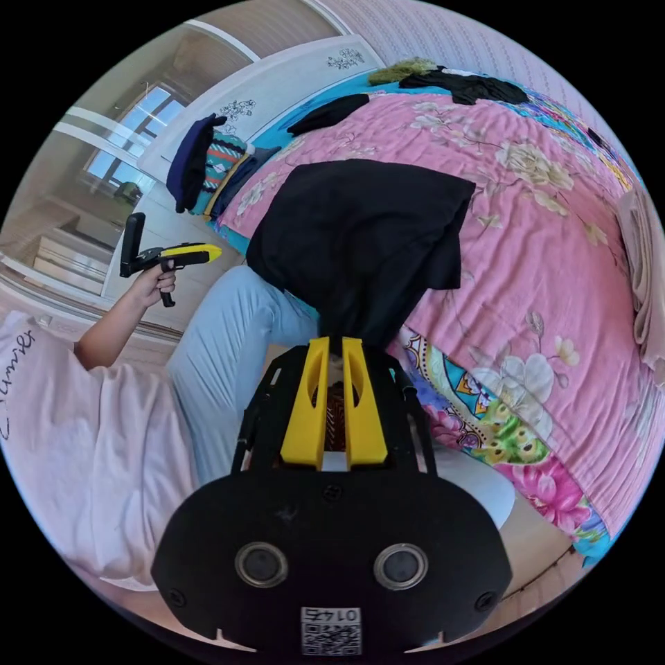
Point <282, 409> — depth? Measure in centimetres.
7.4
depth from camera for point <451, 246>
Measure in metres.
0.197
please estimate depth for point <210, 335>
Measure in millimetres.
375
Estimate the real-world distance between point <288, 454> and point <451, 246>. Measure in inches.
10.3
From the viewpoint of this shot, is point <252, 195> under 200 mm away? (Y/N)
N
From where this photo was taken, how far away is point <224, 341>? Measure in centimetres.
38.3
